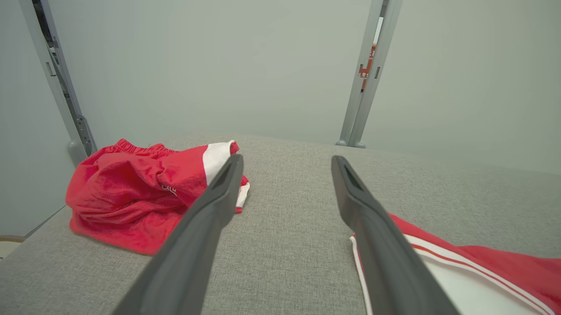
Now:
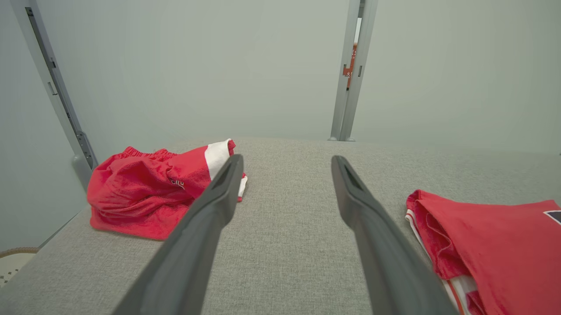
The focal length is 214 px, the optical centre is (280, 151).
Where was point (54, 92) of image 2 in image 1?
[52, 74]
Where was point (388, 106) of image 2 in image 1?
[403, 112]
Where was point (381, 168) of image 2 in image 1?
[399, 183]
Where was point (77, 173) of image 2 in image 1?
[72, 159]
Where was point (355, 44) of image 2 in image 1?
[374, 45]
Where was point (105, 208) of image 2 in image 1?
[84, 212]
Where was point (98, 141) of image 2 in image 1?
[98, 126]
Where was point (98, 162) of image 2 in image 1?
[96, 148]
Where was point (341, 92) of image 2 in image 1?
[355, 94]
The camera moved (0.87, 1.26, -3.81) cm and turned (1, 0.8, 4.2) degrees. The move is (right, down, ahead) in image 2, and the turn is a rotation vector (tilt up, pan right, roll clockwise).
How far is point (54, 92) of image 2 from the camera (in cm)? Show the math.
Same point in image 1: (52, 74)
Lens distortion: too large to triangulate
Depth ≈ 55.0 cm
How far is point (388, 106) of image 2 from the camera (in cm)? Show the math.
Same point in image 1: (403, 112)
Lens distortion: small
With the camera's turn undone = (403, 112) rotated by (-1, -0.8, -4.2) degrees = (396, 107)
Parallax in x = 396 - 388 = 8 px, too small to triangulate
Depth ≈ 74.9 cm
